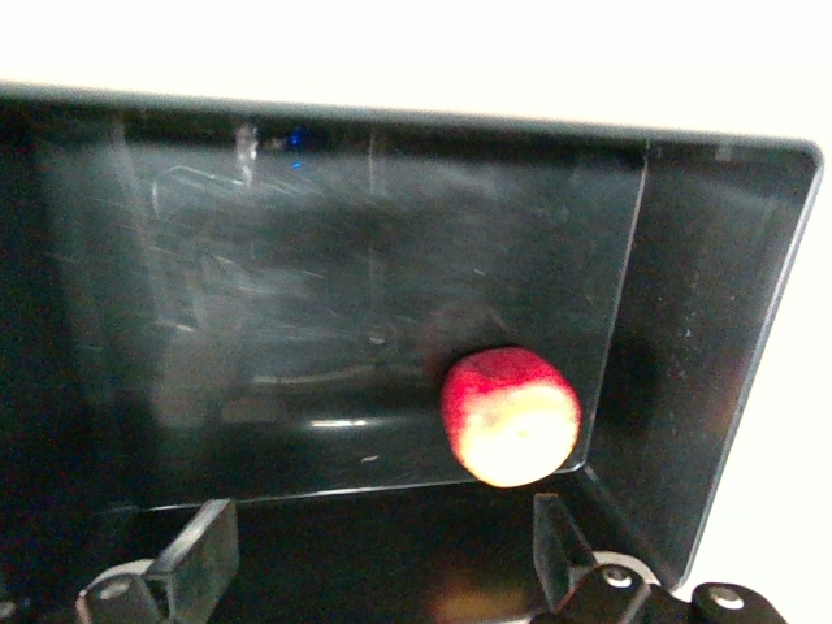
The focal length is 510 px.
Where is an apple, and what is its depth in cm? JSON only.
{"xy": [510, 406], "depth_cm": 25.9}
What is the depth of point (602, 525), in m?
0.318
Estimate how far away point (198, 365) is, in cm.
27.6
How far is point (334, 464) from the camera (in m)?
0.319
